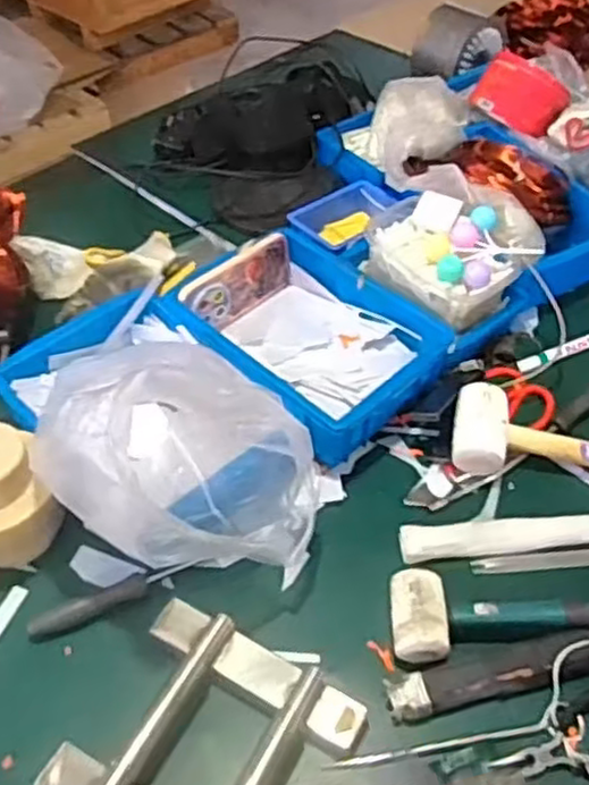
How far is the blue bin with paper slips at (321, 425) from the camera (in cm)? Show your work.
Endpoints: (219, 260), (388, 422)
Real size ≈ 26.6 cm
Size in pixels = √((388 - 219)² + (422 - 260)²) = 234 px
Focal length ≈ 790 px
Depth = focal length × real size / size in pixels = 790 × 26.6 / 234 = 89.8 cm
